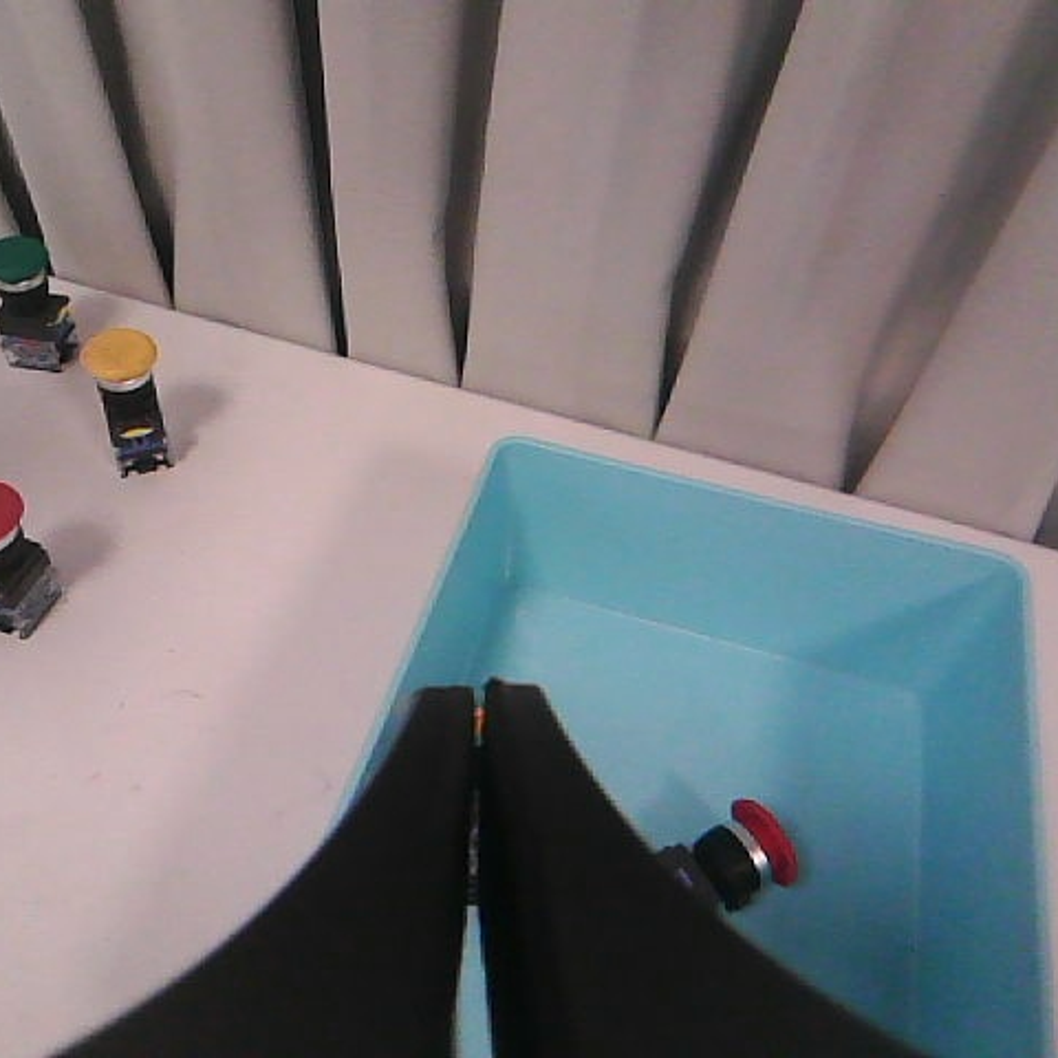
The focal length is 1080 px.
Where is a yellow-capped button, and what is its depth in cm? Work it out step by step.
Position in the image: (120, 353)
Edges: (82, 355), (155, 355)
Apparent span = 155 - 82 = 73 px
Real span: about 3.8 cm
Depth = focal length * real span / apparent span = 1080 * 3.8 / 73 = 56.2 cm
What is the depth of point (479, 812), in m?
0.10
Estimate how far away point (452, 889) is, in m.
0.08
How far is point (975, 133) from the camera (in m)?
0.48
